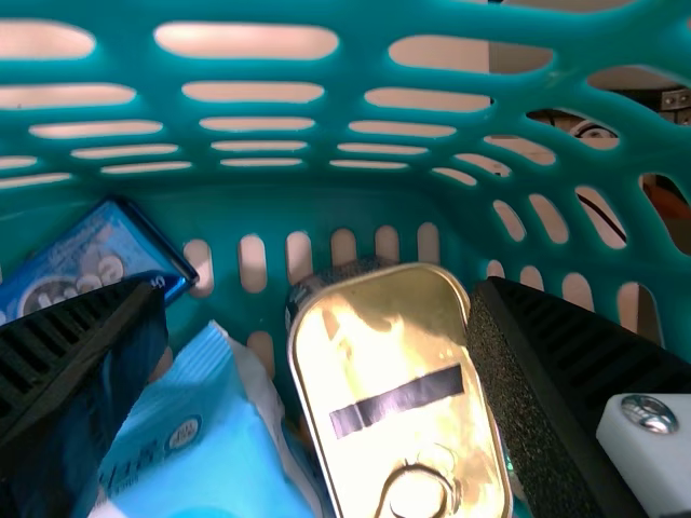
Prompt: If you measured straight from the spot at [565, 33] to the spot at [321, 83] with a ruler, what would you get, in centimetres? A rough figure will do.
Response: ~4 centimeters

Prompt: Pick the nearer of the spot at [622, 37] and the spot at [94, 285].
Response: the spot at [622, 37]

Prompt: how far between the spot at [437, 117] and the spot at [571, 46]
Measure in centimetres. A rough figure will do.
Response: ~3 centimeters

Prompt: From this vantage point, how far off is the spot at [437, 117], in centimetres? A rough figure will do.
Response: ~9 centimeters

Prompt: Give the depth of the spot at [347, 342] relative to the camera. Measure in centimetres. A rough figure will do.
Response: ~12 centimeters

